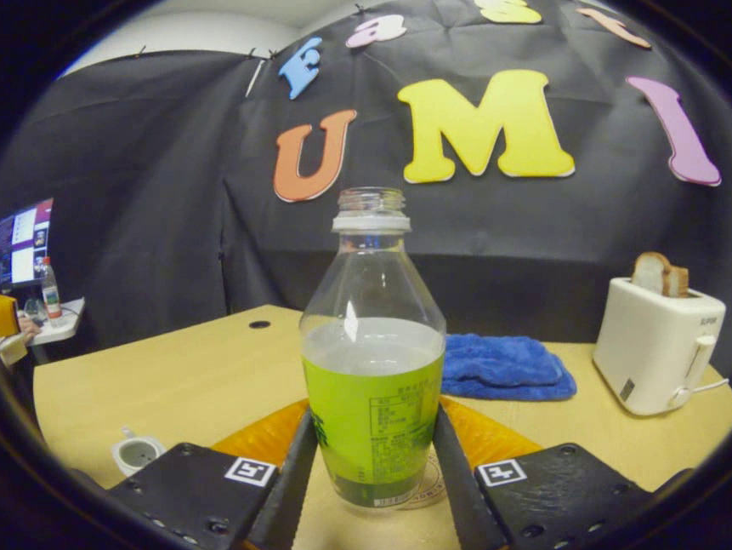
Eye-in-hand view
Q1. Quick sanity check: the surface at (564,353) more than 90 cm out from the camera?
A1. No

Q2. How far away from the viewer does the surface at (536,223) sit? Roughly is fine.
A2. About 41 cm from the camera.

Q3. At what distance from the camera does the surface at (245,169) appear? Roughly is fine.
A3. About 95 cm.

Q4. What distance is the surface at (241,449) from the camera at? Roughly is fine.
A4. The surface at (241,449) sits about 8 cm away.

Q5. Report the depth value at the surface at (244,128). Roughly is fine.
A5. Somewhere near 98 cm.

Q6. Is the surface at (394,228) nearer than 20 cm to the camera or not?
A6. Yes

